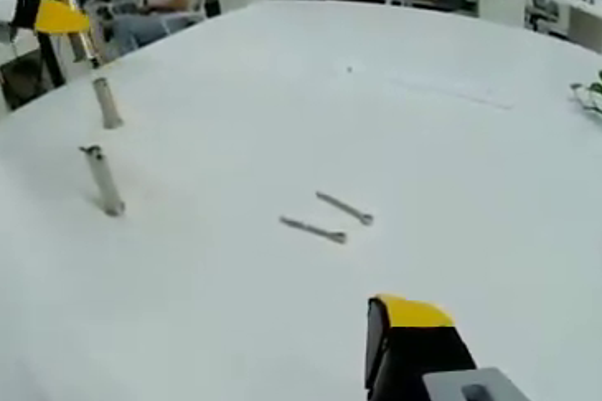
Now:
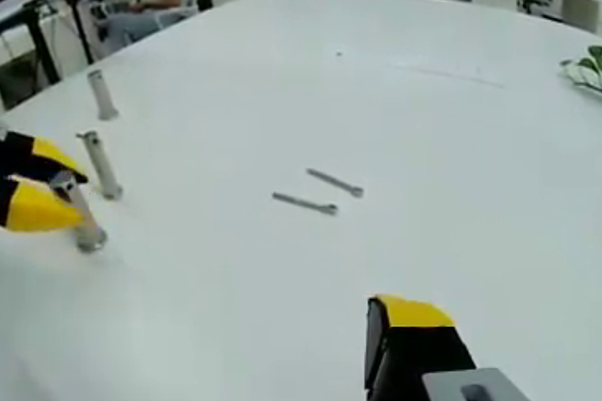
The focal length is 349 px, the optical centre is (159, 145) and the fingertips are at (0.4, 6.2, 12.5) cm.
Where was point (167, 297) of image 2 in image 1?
[170, 318]
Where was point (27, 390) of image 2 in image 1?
[25, 391]
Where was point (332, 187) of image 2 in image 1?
[341, 213]
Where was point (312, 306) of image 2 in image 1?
[317, 336]
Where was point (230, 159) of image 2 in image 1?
[237, 177]
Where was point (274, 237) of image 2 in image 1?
[280, 263]
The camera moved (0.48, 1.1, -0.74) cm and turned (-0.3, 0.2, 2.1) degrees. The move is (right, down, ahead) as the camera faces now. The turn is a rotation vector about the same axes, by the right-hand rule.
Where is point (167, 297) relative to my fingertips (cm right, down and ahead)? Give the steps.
Same point in image 1: (170, 318)
Lens distortion: too large to triangulate
Estimated depth ≈ 20.4 cm
Right of the camera ≈ 0.5 cm
Down from the camera ≈ 9.5 cm
Offset = (right, down, depth) − fingertips = (0.5, 9.5, 20.4) − (0.4, 6.2, 12.5) = (0.1, 3.3, 7.9) cm
Would the fingertips close on that exact spot? no
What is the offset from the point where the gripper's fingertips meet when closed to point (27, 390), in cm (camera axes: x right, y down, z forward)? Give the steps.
Same point in image 1: (25, 391)
Lens distortion: too large to triangulate
Estimated depth ≈ 15.9 cm
Right of the camera ≈ -7.9 cm
Down from the camera ≈ 14.6 cm
Offset = (right, down, depth) − fingertips = (-7.9, 14.6, 15.9) − (0.4, 6.2, 12.5) = (-8.3, 8.4, 3.4) cm
Would the fingertips close on that exact spot? no
